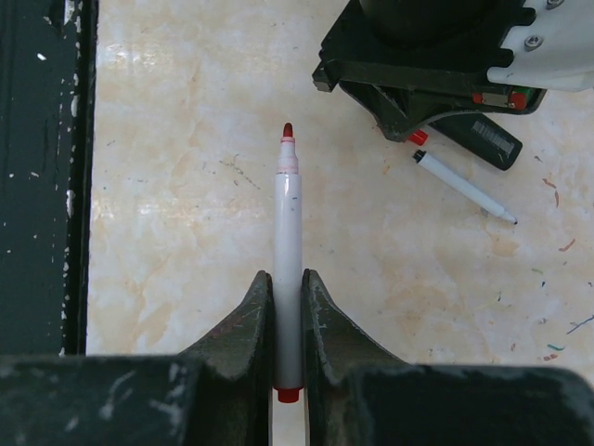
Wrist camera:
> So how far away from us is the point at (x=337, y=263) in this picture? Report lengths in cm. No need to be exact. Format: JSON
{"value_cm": 27}
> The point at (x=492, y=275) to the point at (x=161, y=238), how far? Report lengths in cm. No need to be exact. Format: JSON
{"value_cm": 22}
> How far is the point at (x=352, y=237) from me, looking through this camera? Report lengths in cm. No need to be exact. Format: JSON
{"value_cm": 27}
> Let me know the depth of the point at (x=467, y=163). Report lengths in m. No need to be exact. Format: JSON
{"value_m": 0.28}
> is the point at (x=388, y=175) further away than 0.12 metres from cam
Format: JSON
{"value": true}
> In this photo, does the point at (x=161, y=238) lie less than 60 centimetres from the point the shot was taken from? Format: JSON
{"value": true}
